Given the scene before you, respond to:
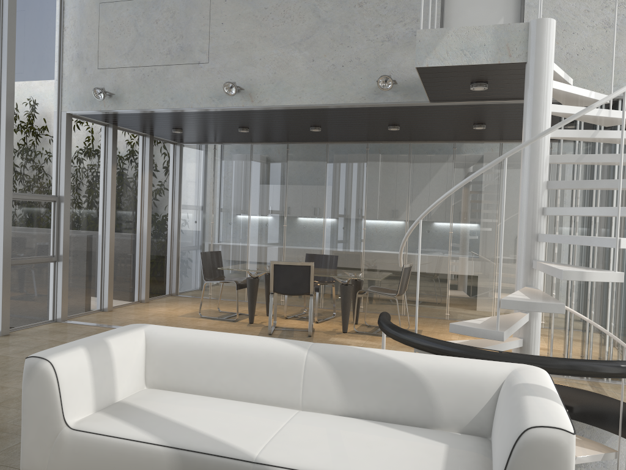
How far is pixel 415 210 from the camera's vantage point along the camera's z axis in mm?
8374

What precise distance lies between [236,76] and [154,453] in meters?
4.63

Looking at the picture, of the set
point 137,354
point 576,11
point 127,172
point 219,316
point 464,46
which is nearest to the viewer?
point 137,354

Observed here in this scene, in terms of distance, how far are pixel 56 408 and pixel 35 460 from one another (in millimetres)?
302

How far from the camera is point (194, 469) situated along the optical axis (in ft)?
8.12

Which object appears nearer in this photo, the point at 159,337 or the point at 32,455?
the point at 32,455

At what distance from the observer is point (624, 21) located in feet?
16.5

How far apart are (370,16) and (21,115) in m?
4.19

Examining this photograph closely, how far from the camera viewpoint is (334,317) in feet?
26.4

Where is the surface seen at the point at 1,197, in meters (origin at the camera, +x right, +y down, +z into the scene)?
(-3.49, -0.42, 6.07)

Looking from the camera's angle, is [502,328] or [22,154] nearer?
[502,328]

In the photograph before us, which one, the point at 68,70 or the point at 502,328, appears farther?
the point at 68,70

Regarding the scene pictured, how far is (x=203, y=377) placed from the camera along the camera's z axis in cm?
323

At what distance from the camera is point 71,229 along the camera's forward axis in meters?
7.25

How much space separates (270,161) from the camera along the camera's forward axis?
9045 mm

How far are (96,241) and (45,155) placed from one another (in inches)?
58.4

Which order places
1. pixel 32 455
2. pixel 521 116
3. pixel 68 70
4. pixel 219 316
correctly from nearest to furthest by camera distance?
1. pixel 32 455
2. pixel 521 116
3. pixel 68 70
4. pixel 219 316

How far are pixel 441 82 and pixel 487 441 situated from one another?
3173 millimetres

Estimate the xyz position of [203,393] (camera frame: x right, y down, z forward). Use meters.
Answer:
(-0.66, 0.94, 3.24)

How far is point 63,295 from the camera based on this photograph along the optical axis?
23.0 ft

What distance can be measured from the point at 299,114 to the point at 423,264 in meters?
3.25

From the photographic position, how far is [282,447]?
8.27ft

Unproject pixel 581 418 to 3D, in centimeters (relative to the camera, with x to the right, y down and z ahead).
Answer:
(243, 166, 491)
